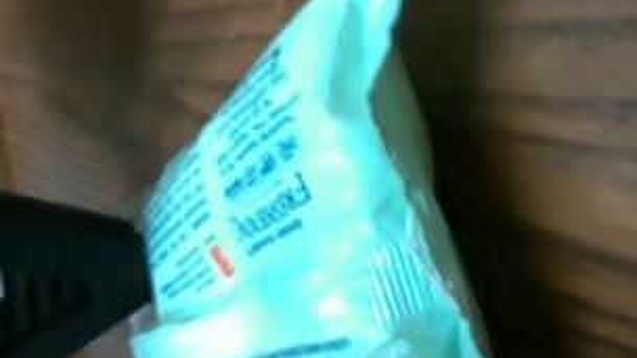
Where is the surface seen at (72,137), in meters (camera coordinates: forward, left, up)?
(0.201, 0.070, 0.012)

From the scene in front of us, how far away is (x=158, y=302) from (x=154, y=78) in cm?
5.1

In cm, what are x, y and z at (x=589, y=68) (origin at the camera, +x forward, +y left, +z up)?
(8.0, -3.2, 1.3)

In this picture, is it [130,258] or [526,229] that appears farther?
[130,258]

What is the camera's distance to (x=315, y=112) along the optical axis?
85mm

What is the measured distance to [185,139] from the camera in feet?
0.50

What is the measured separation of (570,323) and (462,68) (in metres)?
0.04

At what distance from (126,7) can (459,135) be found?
9.6 cm

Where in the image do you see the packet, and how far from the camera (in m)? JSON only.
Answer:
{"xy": [306, 323], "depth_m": 0.094}

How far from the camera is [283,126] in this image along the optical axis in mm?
90

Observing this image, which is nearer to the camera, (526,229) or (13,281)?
(526,229)

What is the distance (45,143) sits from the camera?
0.715 feet

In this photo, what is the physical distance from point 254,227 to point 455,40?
0.127 feet

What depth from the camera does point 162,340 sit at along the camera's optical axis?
0.13 meters

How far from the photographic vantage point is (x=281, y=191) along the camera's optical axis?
0.305 ft

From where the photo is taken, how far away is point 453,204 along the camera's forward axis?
0.10 m

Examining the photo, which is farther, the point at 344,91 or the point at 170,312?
the point at 170,312

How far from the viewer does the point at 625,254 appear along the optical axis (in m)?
0.08
